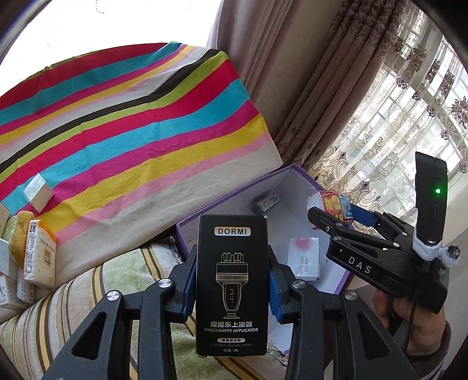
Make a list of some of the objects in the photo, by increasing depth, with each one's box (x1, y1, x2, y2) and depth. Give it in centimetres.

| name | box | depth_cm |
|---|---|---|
| small white box | [287, 237, 320, 281] | 32.9 |
| purple white storage box | [176, 165, 349, 352] | 42.7 |

